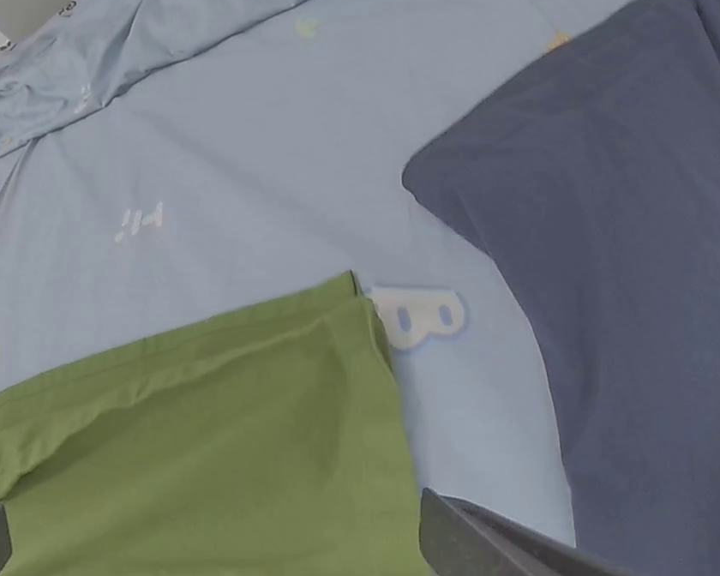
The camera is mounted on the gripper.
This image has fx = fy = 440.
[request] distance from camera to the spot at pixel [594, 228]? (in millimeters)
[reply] 188 mm.
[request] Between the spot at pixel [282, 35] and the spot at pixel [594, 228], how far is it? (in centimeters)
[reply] 32.3 cm.
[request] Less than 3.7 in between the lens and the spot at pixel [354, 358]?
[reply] Nope.
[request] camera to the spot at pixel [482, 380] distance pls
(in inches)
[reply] 7.8 in.
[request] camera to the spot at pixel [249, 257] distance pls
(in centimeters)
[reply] 26.8 cm.
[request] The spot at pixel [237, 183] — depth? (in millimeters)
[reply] 302 mm.
